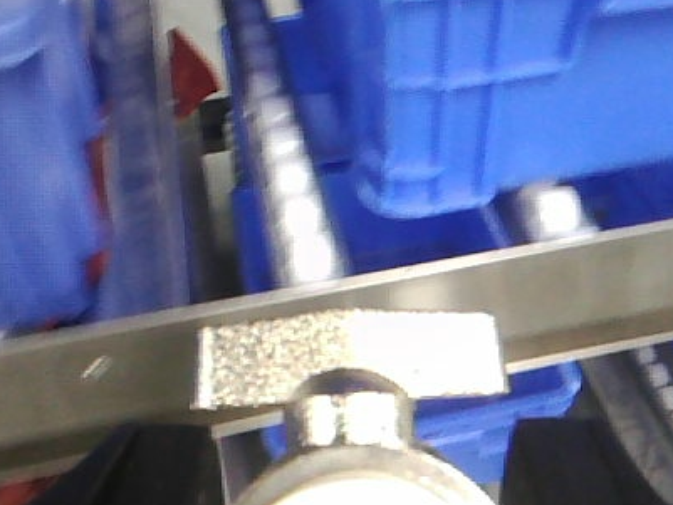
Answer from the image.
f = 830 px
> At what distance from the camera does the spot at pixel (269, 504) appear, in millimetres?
100 millimetres
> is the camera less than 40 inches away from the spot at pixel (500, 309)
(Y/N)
Y
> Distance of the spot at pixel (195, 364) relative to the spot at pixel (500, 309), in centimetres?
16.5 centimetres
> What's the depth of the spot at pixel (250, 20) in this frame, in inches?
26.9 inches
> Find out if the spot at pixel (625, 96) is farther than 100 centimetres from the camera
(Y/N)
N
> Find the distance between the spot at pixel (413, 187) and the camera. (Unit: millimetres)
479 millimetres
